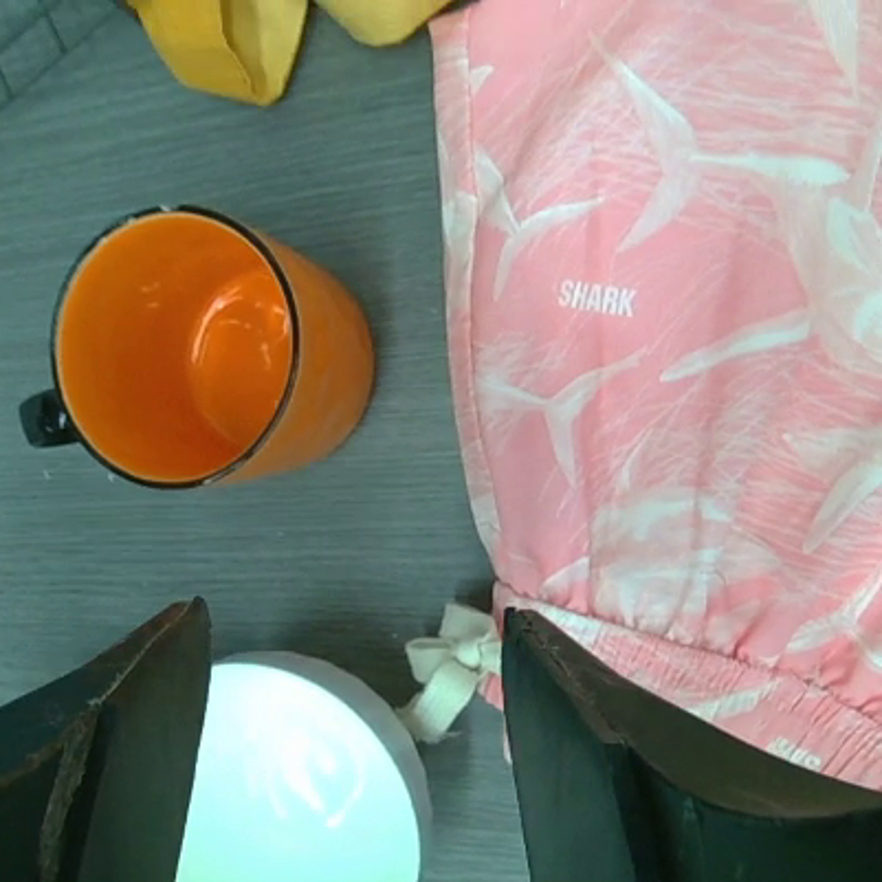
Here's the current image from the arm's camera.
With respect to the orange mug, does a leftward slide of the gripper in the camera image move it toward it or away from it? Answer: toward it
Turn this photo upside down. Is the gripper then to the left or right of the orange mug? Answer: left
